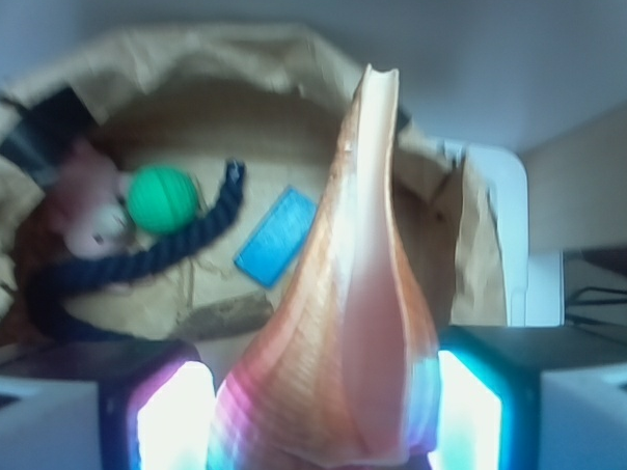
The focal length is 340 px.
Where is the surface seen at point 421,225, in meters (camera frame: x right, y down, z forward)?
(0.072, -0.006, 0.229)

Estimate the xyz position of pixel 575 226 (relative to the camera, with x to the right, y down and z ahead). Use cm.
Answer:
(18.9, -0.6, 24.0)

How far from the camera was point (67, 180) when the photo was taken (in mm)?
160

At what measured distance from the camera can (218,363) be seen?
0.208 meters

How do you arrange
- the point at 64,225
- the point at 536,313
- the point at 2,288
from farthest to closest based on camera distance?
the point at 536,313
the point at 64,225
the point at 2,288

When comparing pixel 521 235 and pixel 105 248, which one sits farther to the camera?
pixel 521 235

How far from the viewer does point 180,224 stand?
18.8cm

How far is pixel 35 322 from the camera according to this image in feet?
0.577

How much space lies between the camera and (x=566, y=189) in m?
0.249

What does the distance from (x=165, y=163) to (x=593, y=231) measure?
28.5cm

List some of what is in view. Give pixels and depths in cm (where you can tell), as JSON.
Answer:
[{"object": "shell", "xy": [346, 329]}, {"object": "pinkish soft toy", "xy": [91, 200], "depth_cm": 17.0}, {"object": "brown paper basket", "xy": [247, 60]}, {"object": "green ball", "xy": [162, 200], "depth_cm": 17.8}, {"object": "dark blue rope", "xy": [144, 253]}, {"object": "blue block", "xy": [278, 252], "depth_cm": 21.4}]

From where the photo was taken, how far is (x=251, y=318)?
20.7 cm

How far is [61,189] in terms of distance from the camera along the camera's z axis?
15.9cm

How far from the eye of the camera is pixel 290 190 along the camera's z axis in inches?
8.83

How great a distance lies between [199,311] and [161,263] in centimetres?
3.6

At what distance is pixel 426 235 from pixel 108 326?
20.8 cm

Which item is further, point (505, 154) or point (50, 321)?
point (505, 154)

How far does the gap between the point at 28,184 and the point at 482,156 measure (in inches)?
11.66
